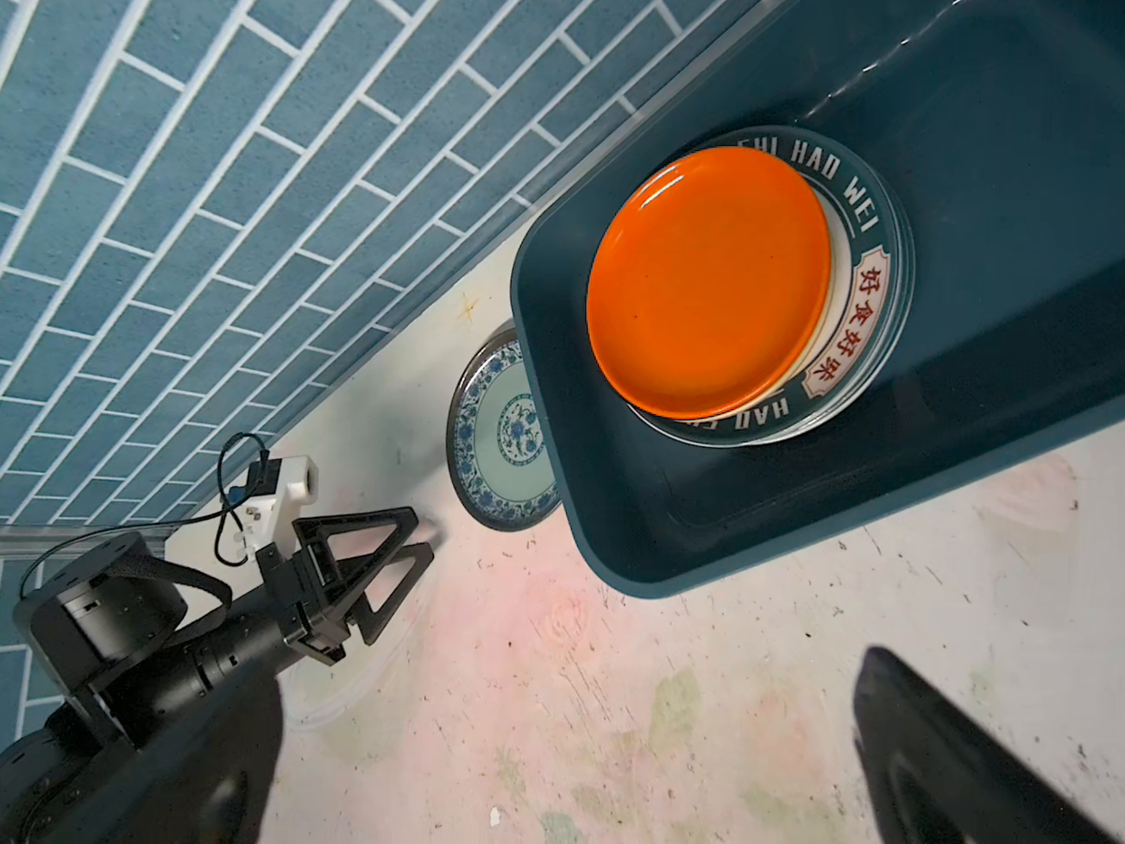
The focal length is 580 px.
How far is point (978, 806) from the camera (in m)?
0.067
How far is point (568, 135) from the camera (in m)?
0.506
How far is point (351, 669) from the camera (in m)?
0.544
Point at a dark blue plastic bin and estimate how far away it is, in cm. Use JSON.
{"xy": [1104, 104], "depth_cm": 28.6}
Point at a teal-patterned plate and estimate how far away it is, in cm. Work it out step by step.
Position in the image: (494, 431)
Edges: (472, 361), (517, 530)
Size in pixels = √((517 - 472)² + (530 - 361)²) = 175 px
Physical size ≈ 14.0 cm
Depth = focal length × physical size / size in pixels = 580 × 14.0 / 175 = 46.4 cm
